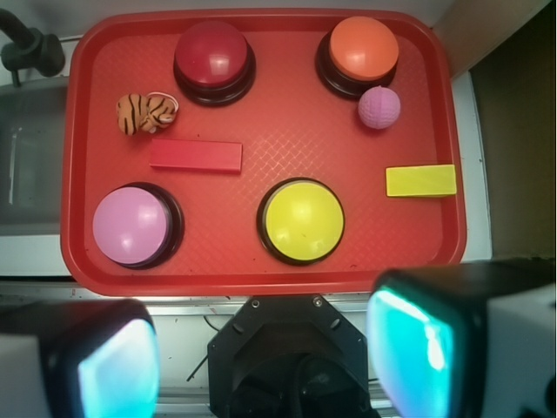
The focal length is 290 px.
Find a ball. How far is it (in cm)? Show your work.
Pixel: (379, 108)
Edges: (379, 86), (379, 129)
Span in the image = 129 - 86 = 43 px
Actual span ≈ 4.2 cm
Distance = focal length × actual span / span in the image = 290 × 4.2 / 43 = 28.3 cm
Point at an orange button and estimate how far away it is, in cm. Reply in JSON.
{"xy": [362, 51], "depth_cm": 27.9}
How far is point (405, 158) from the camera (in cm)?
30.9
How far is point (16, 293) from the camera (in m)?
0.31
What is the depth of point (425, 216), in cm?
30.5
